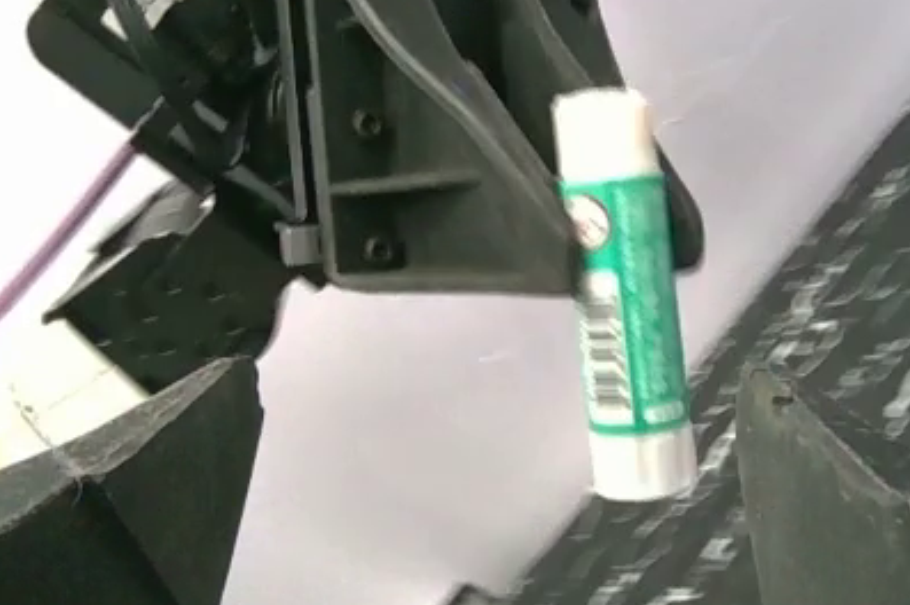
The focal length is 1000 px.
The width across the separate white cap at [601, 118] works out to 1.7 cm.
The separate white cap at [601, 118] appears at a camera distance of 17.8 cm.
